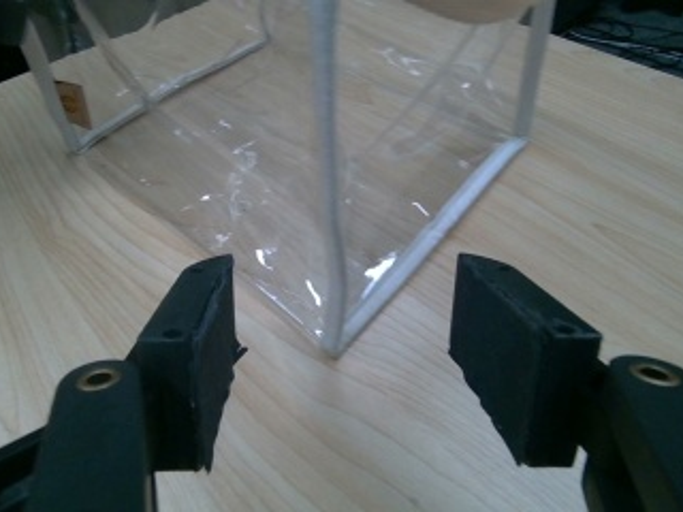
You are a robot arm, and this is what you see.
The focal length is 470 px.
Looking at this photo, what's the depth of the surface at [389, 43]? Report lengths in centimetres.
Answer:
Roughly 40.4 cm
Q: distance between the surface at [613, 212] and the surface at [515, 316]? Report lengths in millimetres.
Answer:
Roughly 236 mm
